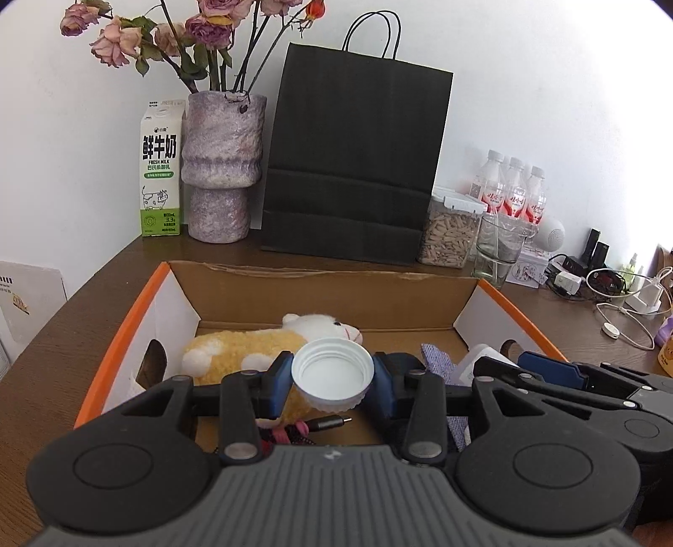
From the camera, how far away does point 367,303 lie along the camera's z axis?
1.017 ft

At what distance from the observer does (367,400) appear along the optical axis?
217 millimetres

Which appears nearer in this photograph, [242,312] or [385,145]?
[242,312]

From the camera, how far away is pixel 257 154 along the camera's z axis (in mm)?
444

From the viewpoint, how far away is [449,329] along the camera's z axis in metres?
0.350

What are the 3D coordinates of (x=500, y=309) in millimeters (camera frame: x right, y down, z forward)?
(168, 28, 286)

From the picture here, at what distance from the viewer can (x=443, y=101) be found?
388mm

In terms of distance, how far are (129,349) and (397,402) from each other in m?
0.162

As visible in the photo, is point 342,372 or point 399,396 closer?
point 399,396

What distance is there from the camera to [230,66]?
0.333 metres

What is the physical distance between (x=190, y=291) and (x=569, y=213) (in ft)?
2.653

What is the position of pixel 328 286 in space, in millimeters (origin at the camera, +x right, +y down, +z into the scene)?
(-5, 5, 292)

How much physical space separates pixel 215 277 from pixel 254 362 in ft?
0.424

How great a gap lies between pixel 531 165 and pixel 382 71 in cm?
39.7

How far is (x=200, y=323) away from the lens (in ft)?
0.937

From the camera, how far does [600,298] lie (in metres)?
0.530

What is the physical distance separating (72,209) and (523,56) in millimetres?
1040

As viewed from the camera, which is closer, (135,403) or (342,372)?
(135,403)

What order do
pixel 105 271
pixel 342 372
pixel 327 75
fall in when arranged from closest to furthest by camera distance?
pixel 342 372, pixel 105 271, pixel 327 75

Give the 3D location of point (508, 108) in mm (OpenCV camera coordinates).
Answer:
(353, -350, 493)

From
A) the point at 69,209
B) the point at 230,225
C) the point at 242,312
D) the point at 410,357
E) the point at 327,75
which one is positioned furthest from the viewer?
the point at 69,209

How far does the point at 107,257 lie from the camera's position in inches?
22.86

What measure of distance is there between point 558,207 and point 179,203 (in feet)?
2.638
